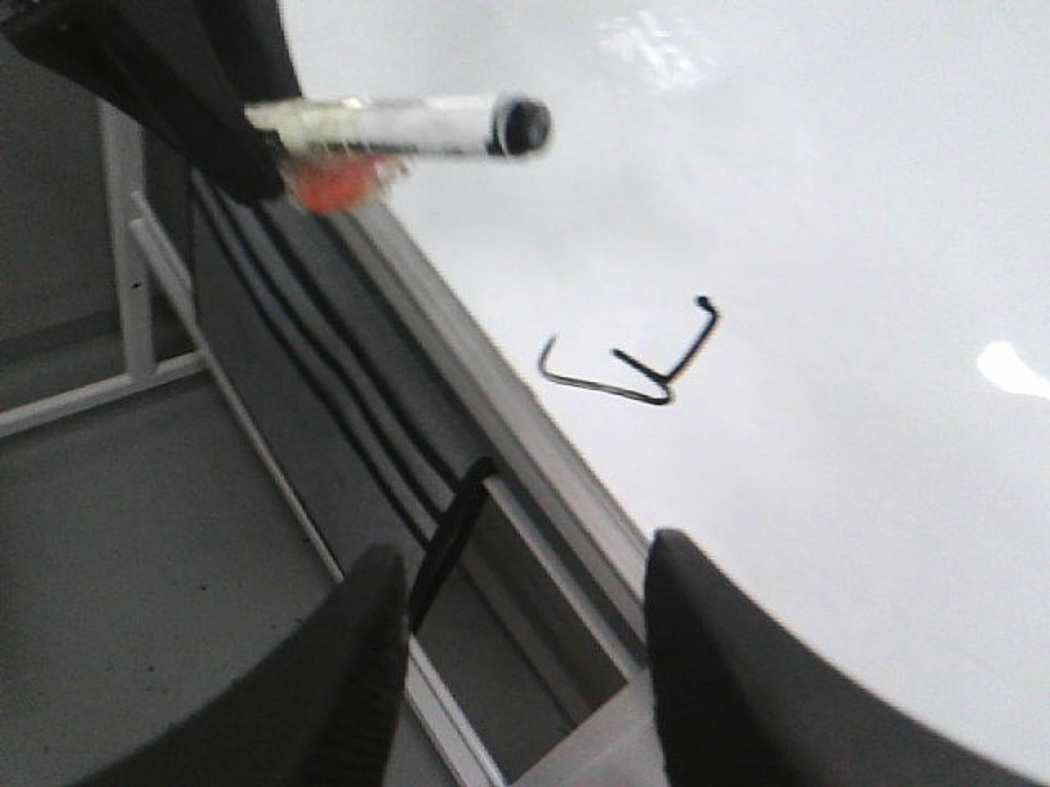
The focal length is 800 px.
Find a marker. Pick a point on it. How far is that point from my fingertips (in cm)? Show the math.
Where the fingertips would meet: pixel (536, 594), depth: about 11.7 cm
Marker: pixel (504, 127), depth: about 17.3 cm
Ahead = object depth - fingertip depth = 17.3 - 11.7 = 5.6 cm
Right of the fingertips: about -0.7 cm
Down from the fingertips: about -8.6 cm
Distance = sqrt(ahead^2 + right^2 + down^2) = sqrt(5.6^2 + (-0.7)^2 + (-8.6)^2) = 10.3 cm
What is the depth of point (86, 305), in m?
1.09
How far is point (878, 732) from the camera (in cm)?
6.7
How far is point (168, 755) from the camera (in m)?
0.07
